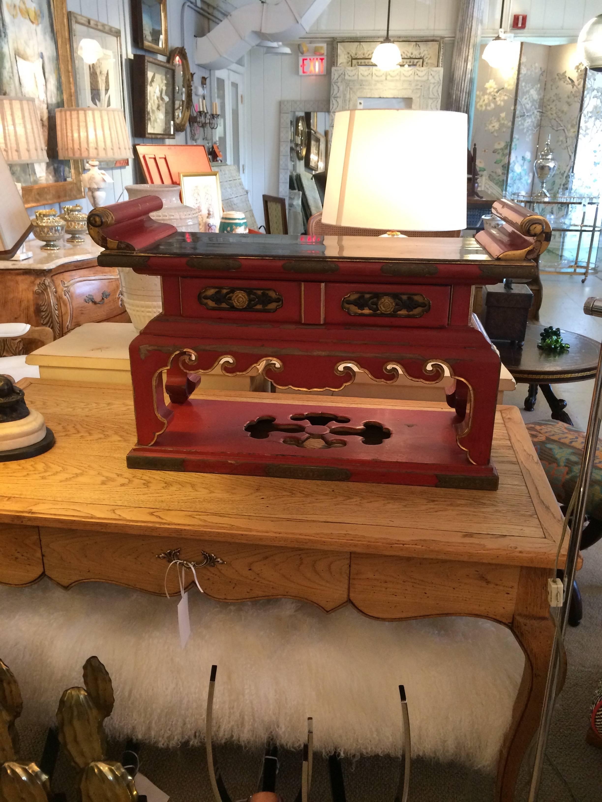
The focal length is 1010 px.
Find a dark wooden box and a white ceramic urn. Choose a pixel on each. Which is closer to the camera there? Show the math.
Dark wooden box: pixel (506, 312), depth ≈ 435.8 cm
White ceramic urn: pixel (152, 285), depth ≈ 289.4 cm
Comparison: 289.4 < 435.8
Closer: white ceramic urn
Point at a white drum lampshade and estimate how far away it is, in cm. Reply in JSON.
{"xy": [397, 170], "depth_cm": 284.1}
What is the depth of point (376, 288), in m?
2.409
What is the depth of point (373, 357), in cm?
241.1
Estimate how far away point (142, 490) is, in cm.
245.4
